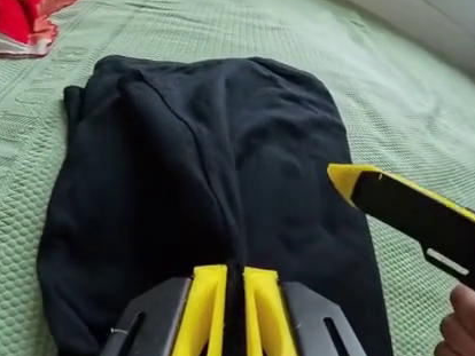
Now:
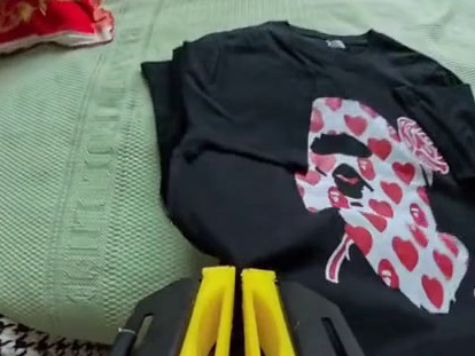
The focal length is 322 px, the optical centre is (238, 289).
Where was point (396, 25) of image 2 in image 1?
[395, 110]
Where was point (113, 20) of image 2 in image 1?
[56, 34]
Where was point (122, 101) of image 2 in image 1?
[27, 137]
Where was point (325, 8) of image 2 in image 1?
[320, 75]
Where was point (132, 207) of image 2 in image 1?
out of view
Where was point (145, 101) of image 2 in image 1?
[59, 142]
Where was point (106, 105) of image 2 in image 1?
[1, 139]
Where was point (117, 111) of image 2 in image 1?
[15, 151]
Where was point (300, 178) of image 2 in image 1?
hidden
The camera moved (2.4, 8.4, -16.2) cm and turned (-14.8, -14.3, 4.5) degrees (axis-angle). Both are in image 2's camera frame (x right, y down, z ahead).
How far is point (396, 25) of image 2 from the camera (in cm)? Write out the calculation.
In image 1: (395, 110)
Lens distortion: too large to triangulate
Depth by eye ≈ 44.4 cm
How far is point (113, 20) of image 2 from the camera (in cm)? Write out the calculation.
In image 1: (56, 34)
Lens distortion: too large to triangulate
Depth by eye ≈ 42.3 cm
